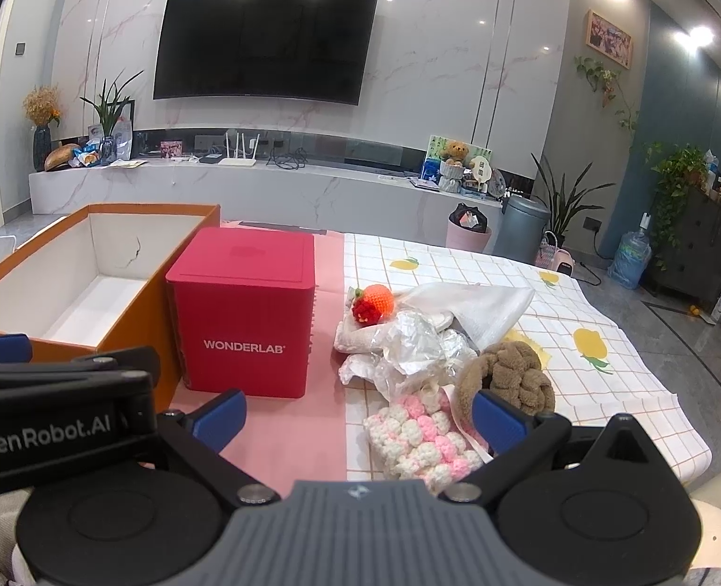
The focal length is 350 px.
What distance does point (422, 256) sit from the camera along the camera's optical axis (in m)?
0.630

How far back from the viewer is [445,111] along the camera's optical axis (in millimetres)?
1722

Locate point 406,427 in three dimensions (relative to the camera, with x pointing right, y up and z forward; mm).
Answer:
(34, -97, 242)

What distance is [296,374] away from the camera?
286 mm

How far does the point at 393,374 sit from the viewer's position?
273mm

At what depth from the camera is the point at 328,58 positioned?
148.1 cm

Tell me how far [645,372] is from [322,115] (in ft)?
5.926

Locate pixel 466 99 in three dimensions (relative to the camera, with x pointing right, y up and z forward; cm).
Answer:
(58.4, 107.7, 168.3)

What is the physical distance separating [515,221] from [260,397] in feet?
5.328

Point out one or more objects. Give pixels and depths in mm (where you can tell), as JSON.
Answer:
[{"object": "lemon-print cloth", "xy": [601, 415], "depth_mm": 322}, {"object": "orange-and-red crocheted fruit", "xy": [373, 304], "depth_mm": 383}, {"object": "brown plush toy", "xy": [512, 375], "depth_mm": 256}, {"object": "white mesh cloth", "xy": [479, 306]}]

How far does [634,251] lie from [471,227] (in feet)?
4.949

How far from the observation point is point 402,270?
565 millimetres

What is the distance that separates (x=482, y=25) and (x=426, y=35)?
1.118 ft

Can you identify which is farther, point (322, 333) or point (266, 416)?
point (322, 333)

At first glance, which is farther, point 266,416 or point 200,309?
point 266,416

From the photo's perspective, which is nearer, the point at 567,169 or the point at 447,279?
the point at 447,279

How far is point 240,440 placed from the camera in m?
0.249

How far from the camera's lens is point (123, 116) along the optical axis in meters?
1.547
